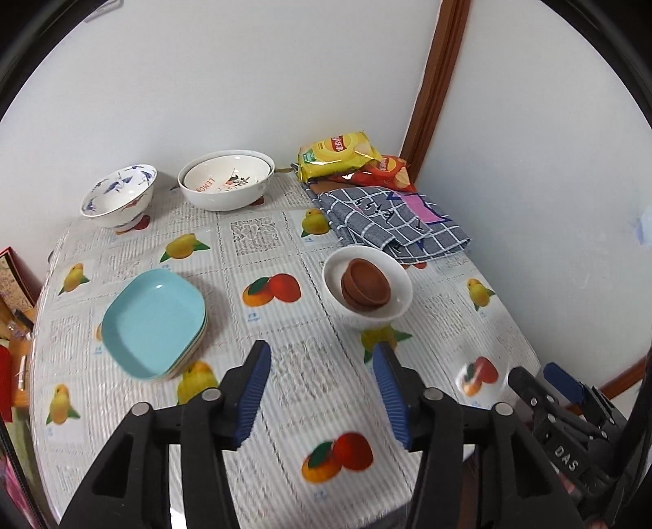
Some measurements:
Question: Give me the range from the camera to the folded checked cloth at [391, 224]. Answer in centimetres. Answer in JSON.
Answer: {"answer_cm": 44.9}

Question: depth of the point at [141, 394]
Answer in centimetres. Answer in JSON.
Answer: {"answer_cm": 22.6}

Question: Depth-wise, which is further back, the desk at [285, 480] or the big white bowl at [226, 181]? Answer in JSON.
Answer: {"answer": "big white bowl"}

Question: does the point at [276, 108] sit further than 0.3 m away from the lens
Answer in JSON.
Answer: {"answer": true}

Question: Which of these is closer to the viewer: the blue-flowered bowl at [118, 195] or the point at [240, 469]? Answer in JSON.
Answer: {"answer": "point at [240, 469]"}

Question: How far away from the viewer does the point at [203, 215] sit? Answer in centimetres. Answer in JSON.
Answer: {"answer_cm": 43.1}

